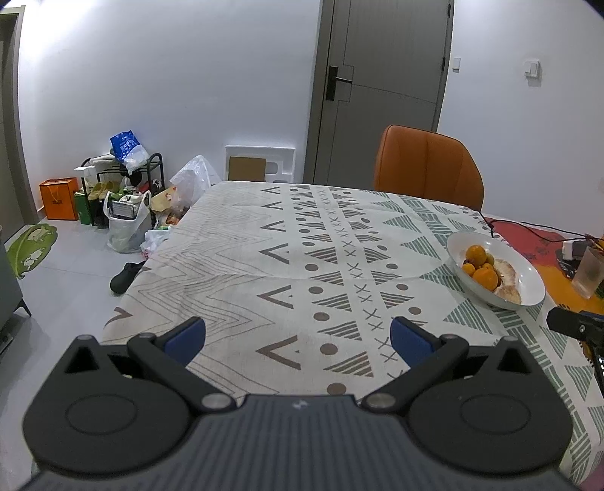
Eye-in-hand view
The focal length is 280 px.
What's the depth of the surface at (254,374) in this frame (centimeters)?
24.7 centimeters

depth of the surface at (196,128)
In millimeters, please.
1668 millimeters

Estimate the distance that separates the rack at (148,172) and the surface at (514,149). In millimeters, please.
2101 millimeters

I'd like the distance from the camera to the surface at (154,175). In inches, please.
69.9 inches

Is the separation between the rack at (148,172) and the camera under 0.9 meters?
No

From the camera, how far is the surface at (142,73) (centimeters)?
140.5 centimeters

